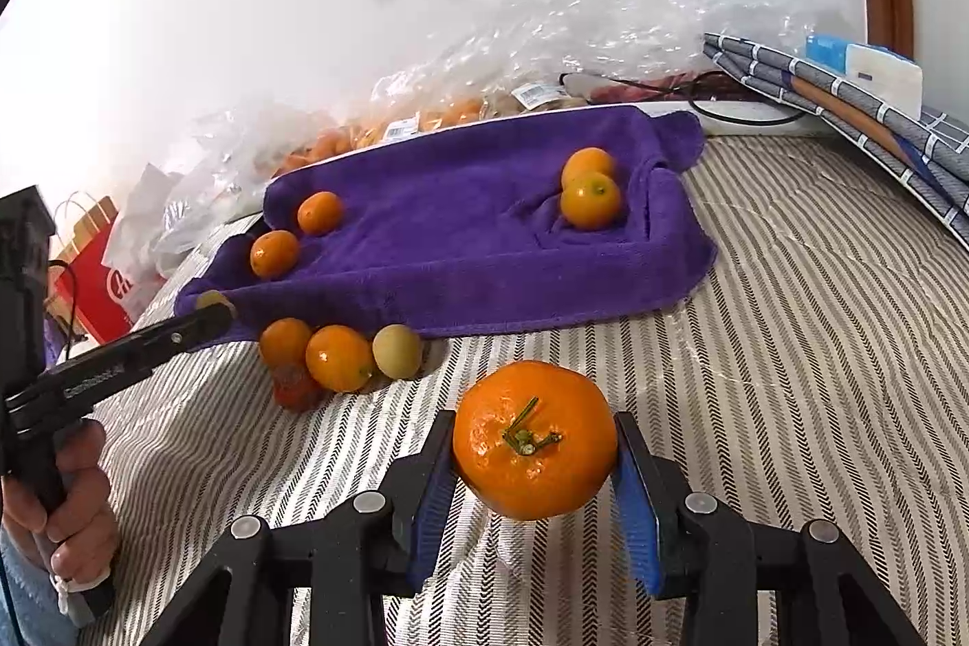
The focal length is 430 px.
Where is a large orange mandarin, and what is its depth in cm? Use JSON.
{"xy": [536, 440], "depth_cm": 9.4}
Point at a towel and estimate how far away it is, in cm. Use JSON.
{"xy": [452, 239], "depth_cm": 26.7}
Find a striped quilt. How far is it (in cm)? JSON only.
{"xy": [845, 372], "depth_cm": 14.2}
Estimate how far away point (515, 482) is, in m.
0.092
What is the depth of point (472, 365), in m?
0.191
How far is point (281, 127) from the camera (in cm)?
40.2
